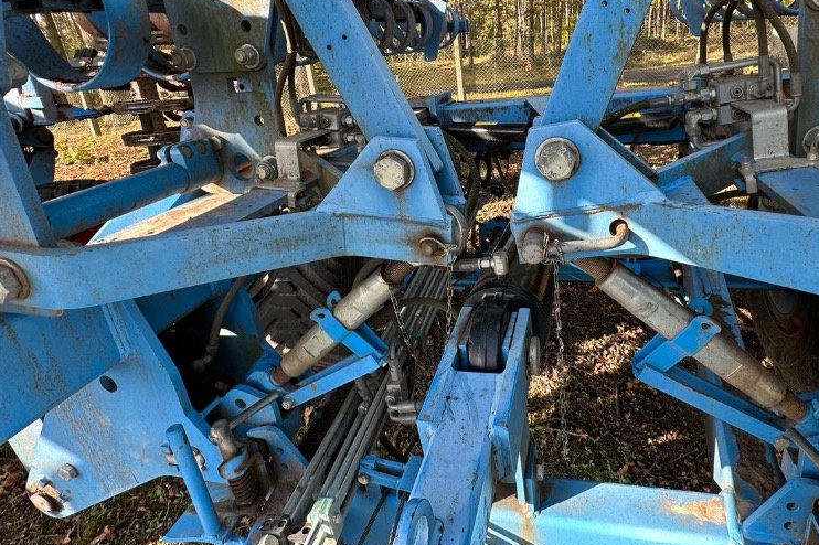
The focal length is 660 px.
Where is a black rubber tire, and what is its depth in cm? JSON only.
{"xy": [801, 334], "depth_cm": 156.4}
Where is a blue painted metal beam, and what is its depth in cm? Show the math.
Location: (246, 243)
Edge pixels: (10, 306), (440, 200)
Size in the image = sqrt((440 - 10)^2 + (306 - 200)^2) = 443 px
True size: about 57.5 cm
Distance from the camera = focal length * true size / size in the image = 660 * 57.5 / 443 = 85.7 cm
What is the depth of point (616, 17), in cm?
84.3
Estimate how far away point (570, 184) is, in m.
0.864
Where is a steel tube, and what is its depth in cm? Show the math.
Location: (679, 320)
Edge pixels: (577, 259), (804, 414)
Size in the image = sqrt((804 - 577)^2 + (414 - 259)^2) = 275 px
True size: about 40.3 cm
Distance from the camera = focal length * true size / size in the image = 660 * 40.3 / 275 = 96.7 cm
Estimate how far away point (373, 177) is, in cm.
87.7
